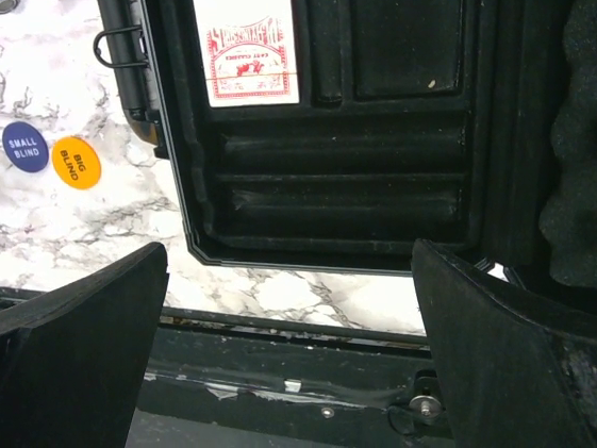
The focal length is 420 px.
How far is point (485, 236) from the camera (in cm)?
25.6
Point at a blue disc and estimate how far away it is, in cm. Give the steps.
Position in the image: (23, 144)
Opposite edges: (13, 122), (37, 171)
Apparent size = √((37 − 13)² + (171 − 122)²) = 55 px
Physical size ≈ 4.8 cm
Depth = focal length × physical size / apparent size = 420 × 4.8 / 55 = 36.7 cm
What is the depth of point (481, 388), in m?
0.09
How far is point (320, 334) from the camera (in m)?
0.38
